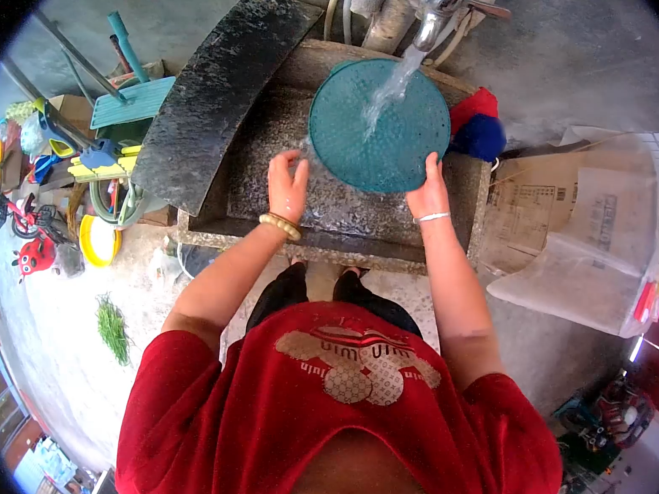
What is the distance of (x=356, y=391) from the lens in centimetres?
21.9

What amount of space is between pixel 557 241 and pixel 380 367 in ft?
3.054

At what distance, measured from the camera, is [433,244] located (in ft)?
1.328

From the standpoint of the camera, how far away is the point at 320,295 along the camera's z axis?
4.073 ft

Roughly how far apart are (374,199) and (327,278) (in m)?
0.673

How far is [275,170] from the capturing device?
1.339 ft

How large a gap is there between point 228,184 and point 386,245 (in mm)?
458

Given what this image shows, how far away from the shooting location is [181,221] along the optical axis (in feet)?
1.469

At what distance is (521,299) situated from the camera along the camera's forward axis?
720 mm

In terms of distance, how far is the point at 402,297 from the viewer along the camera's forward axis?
4.269 ft

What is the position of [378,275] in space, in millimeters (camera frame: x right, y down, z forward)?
(239, 138, 1251)

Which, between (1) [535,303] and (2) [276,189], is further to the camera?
(1) [535,303]

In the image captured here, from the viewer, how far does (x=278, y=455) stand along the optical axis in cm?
12.6

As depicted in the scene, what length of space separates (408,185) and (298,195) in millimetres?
195

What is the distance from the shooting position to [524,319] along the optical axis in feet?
4.037

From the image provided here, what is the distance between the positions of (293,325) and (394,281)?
106.6 centimetres

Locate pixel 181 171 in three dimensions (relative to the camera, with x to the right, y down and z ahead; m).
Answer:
(-0.283, -0.145, 0.419)

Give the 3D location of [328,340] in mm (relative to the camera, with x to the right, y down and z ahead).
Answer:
(-1, 102, 271)

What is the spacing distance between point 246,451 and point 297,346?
126 millimetres
